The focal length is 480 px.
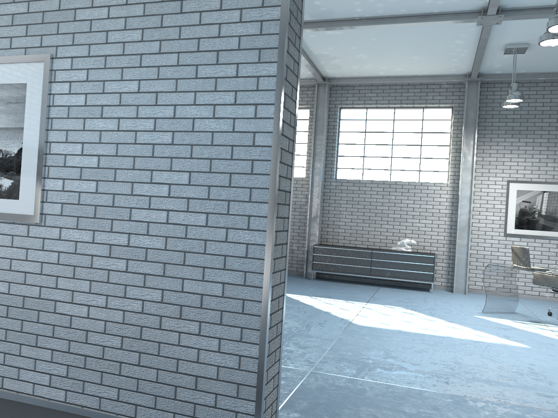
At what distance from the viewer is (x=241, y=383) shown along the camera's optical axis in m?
2.47

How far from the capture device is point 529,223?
8.64m

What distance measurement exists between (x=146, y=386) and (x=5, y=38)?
7.51ft

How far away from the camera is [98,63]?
2.79 m

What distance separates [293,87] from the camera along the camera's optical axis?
2.64 metres

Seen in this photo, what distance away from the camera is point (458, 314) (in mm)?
6699

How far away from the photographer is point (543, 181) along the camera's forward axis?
859cm

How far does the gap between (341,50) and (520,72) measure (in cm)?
329

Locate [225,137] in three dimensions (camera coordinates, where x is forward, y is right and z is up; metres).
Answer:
(2.53, -0.28, 0.37)

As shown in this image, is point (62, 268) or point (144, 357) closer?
point (144, 357)

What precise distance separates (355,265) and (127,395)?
676 centimetres

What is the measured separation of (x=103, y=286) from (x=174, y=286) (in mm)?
456

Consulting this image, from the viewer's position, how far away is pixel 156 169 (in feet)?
8.71

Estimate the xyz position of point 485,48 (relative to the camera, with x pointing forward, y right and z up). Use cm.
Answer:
(714, 305, 238)

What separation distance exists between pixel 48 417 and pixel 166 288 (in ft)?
2.71

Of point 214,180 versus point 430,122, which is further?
point 430,122

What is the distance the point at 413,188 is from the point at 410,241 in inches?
42.2

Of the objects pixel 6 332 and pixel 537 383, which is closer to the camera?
pixel 6 332

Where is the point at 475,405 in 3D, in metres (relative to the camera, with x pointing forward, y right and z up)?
(3.38, 1.37, -1.37)

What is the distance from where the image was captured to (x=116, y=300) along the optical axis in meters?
2.71

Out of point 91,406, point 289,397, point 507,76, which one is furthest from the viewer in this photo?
point 507,76

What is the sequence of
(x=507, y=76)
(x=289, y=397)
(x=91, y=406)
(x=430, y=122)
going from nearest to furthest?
(x=91, y=406)
(x=289, y=397)
(x=507, y=76)
(x=430, y=122)

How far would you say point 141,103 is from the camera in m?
2.69
